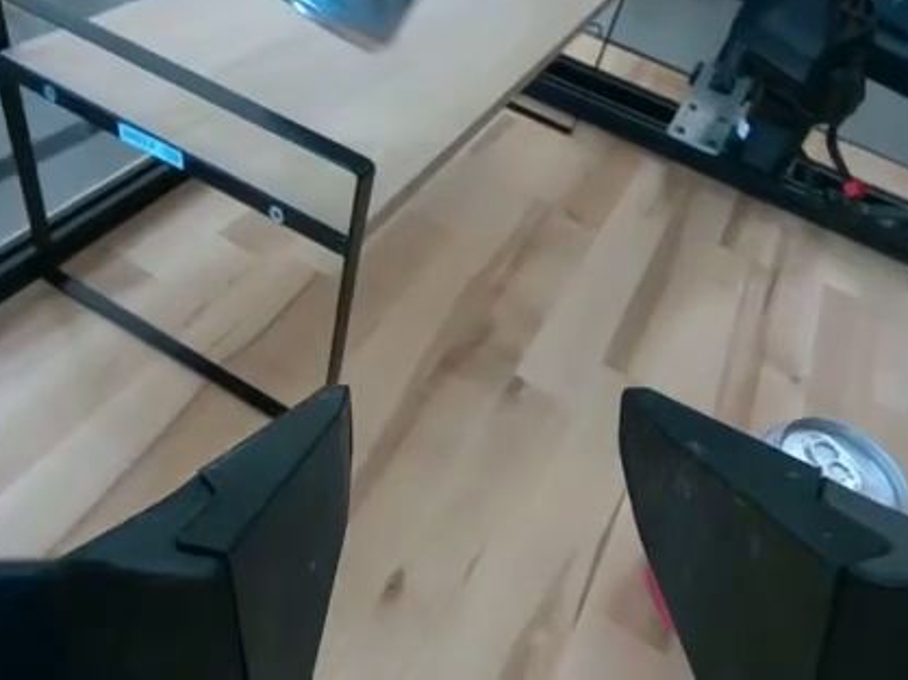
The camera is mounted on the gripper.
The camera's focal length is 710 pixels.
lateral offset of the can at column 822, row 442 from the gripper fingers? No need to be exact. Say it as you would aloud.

Fifteen centimetres to the right.

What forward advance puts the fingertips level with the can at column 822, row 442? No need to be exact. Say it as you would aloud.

Fifteen centimetres.

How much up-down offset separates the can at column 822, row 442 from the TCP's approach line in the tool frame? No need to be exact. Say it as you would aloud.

Ten centimetres down.

